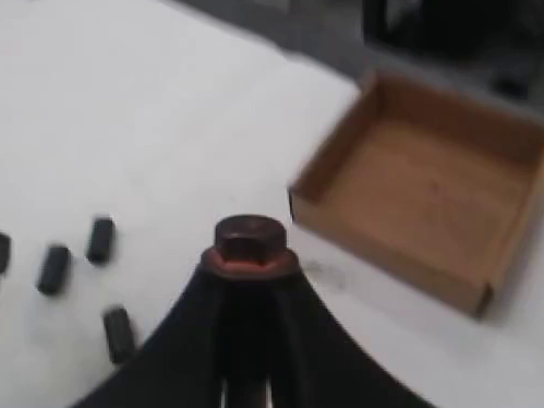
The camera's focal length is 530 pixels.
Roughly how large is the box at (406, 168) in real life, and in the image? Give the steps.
Physical size ≈ 15.5 cm
Endpoints: (333, 132), (525, 228)
Apparent size = √((525 - 333)² + (228 - 132)²) = 215 px
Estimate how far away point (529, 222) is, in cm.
41.5
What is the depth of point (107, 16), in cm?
66.5
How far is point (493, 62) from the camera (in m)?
1.679
